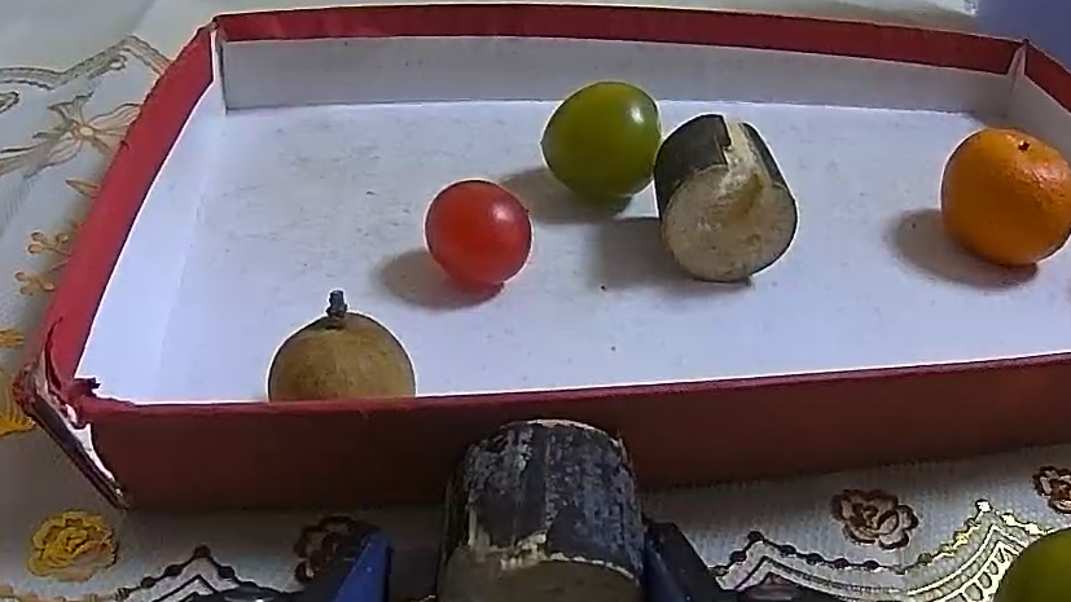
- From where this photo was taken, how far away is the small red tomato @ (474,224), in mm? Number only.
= 235
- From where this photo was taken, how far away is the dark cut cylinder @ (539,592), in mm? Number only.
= 136
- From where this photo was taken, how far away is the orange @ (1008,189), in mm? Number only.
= 252
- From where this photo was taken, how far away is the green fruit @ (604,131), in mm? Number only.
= 267
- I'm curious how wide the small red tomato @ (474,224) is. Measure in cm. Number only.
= 3
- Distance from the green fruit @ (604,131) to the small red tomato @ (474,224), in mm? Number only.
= 56
